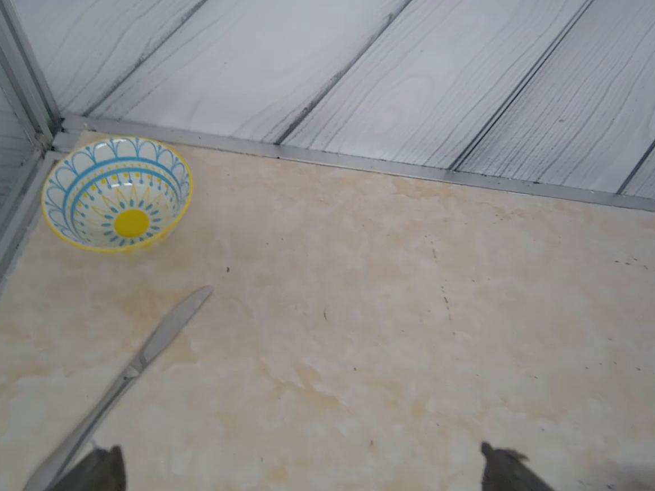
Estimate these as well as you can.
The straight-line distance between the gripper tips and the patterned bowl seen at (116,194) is 337 millimetres.
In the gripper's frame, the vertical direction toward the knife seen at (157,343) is down.
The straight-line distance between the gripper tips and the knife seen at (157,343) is 239 millimetres.
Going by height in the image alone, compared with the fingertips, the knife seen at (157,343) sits higher.
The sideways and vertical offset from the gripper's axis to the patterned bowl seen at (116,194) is 167 millimetres left and 38 millimetres down.
